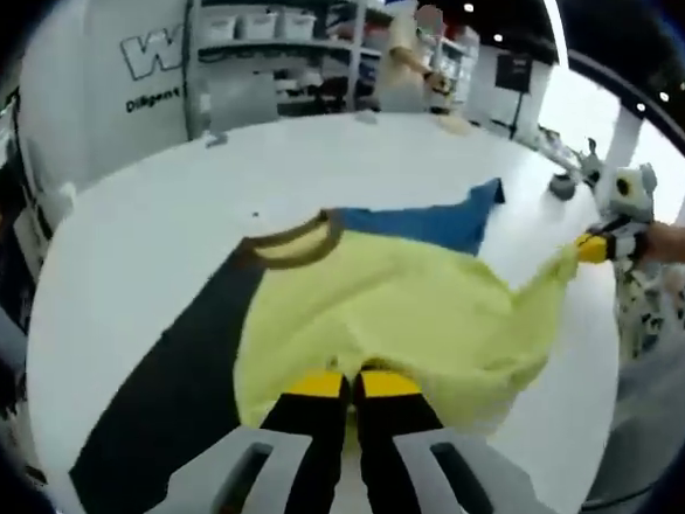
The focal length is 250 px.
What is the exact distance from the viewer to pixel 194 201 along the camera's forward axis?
1.257 ft

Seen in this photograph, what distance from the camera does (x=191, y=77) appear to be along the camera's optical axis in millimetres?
1484

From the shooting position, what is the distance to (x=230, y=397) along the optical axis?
6.60 inches

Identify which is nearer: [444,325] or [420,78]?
[444,325]

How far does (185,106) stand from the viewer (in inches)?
65.24

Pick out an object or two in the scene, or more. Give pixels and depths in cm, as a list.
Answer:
- dark sleeve (173, 389): 16.0 cm
- garment (401, 301): 25.6 cm
- blue sleeve (436, 223): 37.5 cm
- brown collar (293, 240): 31.1 cm
- white table (167, 226): 32.7 cm

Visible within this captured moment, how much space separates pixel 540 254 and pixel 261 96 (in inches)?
69.13

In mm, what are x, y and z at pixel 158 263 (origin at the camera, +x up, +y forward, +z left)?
(-7, 268, 247)

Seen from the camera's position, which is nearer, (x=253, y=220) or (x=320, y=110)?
(x=253, y=220)

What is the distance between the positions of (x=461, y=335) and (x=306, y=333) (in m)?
0.15

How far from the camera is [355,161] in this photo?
0.55 meters

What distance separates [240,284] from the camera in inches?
10.04

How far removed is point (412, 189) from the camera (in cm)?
47.2

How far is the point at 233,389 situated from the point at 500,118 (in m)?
5.16

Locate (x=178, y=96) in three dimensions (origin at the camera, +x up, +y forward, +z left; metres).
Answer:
(1.475, 1.546, 1.511)

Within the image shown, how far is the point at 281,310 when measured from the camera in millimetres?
235

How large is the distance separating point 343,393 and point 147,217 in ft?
1.46

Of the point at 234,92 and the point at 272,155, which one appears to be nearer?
the point at 272,155
